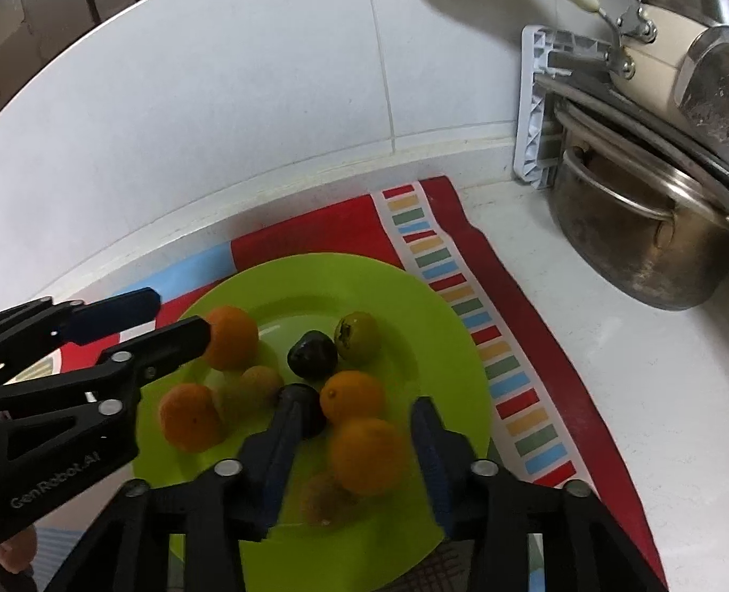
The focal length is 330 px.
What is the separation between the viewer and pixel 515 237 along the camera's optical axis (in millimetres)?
254

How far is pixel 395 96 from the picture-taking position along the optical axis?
236 millimetres

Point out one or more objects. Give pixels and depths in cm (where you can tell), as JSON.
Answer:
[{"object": "steel pot", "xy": [644, 239]}, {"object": "yellowish-green fruit", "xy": [256, 385], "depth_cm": 16.8}, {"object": "small orange", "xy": [354, 396], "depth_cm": 14.9}, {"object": "dark plum", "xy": [312, 355], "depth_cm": 17.6}, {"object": "lime-green plate", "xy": [404, 303], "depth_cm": 20.1}, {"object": "blurred orange", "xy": [370, 455], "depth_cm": 11.8}]

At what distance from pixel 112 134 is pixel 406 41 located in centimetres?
24.0

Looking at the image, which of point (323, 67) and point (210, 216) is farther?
point (210, 216)

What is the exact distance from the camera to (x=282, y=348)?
8.12 inches

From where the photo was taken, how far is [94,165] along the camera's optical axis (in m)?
0.185

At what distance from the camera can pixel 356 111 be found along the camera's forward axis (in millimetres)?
238

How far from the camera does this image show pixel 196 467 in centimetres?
15.7

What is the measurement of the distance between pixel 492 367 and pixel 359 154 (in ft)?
0.657

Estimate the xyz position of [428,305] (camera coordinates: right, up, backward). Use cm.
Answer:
(3.8, -0.5, -19.5)

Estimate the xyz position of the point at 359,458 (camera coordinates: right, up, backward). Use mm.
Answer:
(-1, -63, -117)

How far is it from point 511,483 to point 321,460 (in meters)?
0.115

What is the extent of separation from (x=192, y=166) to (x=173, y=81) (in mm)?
76

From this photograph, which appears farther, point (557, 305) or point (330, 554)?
point (557, 305)

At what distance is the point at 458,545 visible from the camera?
0.399ft

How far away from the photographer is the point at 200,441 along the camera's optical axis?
0.150 metres
